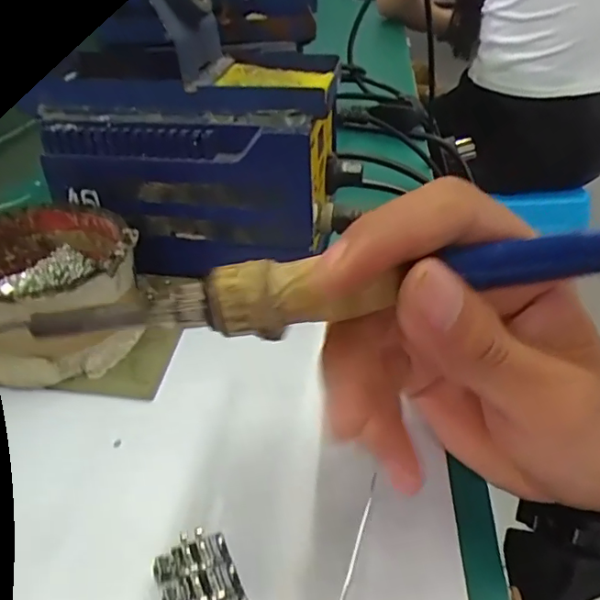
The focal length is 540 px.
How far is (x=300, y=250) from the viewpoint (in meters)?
0.28

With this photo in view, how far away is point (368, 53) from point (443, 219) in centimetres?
99.7

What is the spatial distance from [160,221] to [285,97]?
0.09 m

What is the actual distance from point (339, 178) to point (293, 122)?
0.300 feet

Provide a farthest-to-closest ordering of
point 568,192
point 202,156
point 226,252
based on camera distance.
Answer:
point 568,192 → point 226,252 → point 202,156

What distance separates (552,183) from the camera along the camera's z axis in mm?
974

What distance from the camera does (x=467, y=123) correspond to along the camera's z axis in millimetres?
842

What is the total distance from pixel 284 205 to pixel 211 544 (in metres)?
0.16

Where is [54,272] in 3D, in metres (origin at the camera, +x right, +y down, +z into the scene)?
(-0.119, -0.013, 0.262)

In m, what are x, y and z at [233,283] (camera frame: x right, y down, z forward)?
(-0.018, -0.004, 0.148)

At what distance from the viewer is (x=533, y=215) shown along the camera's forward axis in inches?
39.98

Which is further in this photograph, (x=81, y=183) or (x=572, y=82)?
(x=572, y=82)

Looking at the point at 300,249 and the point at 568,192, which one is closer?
the point at 300,249

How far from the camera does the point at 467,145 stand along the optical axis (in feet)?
1.83

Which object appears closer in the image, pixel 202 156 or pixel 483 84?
pixel 202 156

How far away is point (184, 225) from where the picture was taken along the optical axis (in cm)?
28.0

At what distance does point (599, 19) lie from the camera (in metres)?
0.80

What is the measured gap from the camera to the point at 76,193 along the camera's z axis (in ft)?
0.92

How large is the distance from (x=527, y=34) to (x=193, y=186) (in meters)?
0.77

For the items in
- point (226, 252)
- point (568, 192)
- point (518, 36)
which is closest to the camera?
point (226, 252)

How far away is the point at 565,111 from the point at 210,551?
2.997 feet

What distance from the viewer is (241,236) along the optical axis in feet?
0.91

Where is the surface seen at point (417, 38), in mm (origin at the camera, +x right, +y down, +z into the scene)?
(234, -519, 1068)
